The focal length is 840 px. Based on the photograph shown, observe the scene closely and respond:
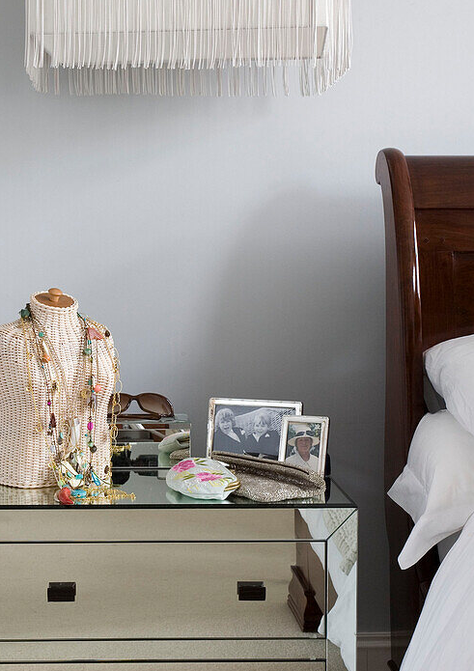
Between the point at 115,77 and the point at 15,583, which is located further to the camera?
the point at 115,77

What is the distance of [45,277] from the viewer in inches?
71.7

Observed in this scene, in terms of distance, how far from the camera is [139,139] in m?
1.83

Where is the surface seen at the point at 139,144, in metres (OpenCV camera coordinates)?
(-0.21, -0.42, 1.83)

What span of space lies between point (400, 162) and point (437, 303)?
28 cm

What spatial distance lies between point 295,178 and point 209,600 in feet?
3.07

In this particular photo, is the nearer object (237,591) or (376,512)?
(237,591)

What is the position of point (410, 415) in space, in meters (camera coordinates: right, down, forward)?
(0.31, 0.14, 1.54)

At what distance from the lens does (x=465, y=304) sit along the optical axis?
1.62m

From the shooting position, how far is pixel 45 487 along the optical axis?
144 cm

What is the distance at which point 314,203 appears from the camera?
187cm

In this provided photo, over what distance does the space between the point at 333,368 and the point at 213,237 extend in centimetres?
39

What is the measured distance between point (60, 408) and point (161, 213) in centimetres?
58

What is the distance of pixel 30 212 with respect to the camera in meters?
1.81

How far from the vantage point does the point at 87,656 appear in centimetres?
134

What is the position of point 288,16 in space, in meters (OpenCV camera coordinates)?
(0.09, -0.59, 1.57)

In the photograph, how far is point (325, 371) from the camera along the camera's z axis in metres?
1.87

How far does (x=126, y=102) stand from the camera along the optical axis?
1.83 m

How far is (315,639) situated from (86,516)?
421 millimetres

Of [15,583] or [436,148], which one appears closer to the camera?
[15,583]

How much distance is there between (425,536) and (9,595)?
667 millimetres
